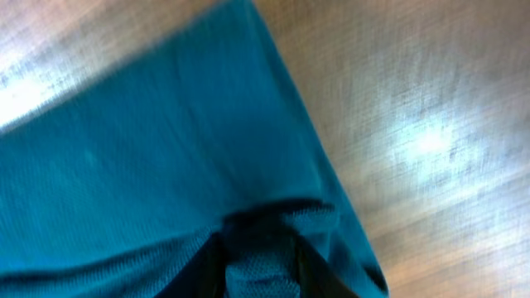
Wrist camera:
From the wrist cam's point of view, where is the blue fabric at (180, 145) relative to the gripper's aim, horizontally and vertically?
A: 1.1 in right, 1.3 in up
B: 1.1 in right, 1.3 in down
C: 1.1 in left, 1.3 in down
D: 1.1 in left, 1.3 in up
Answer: D
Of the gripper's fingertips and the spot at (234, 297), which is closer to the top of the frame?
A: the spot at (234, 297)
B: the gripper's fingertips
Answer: B
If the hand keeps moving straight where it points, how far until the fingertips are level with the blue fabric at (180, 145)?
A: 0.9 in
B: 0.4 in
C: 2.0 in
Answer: B
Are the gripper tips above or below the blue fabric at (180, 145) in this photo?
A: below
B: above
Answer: A
